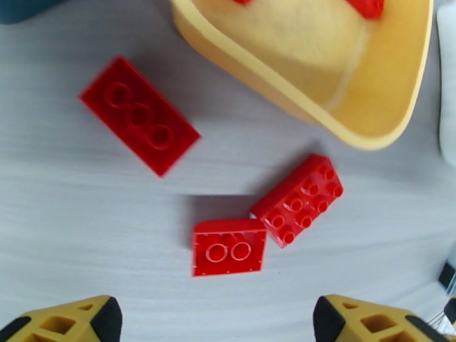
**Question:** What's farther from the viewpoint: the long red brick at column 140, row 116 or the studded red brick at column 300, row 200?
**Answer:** The studded red brick lies farther out.

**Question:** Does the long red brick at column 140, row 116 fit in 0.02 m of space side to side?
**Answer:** No.

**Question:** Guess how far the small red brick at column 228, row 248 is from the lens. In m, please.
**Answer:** It's roughly 0.163 m from the lens.

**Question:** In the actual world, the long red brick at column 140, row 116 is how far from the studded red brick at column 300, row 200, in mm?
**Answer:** About 110 mm apart.

